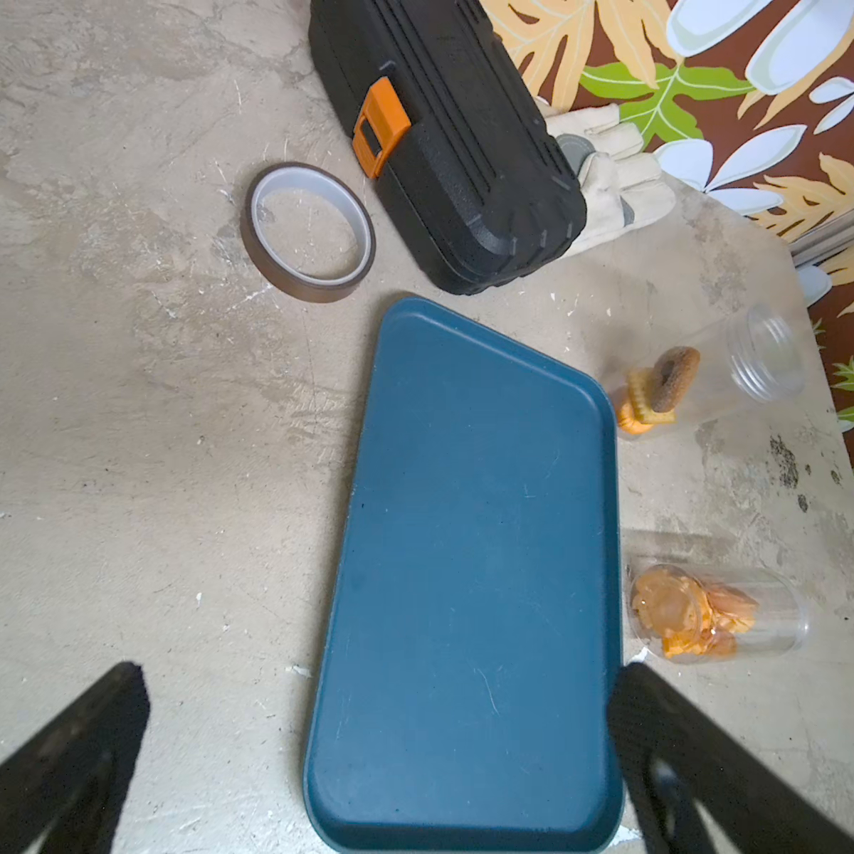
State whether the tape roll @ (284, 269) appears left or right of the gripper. left
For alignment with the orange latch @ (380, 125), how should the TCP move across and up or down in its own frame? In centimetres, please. 0.1 cm to the right; 11.0 cm up
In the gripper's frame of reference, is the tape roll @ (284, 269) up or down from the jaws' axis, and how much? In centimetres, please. 3.3 cm up
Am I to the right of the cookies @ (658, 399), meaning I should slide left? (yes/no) no
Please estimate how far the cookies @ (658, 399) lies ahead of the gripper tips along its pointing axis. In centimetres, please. around 27.9 cm
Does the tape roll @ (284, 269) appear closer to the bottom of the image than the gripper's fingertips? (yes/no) no
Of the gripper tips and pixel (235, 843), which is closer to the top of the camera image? the gripper tips
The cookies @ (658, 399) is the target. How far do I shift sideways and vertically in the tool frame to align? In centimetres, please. 21.8 cm to the right; 6.6 cm down
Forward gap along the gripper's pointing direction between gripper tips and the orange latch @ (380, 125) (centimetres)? around 32.0 cm
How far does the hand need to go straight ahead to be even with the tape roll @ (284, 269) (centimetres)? around 24.6 cm
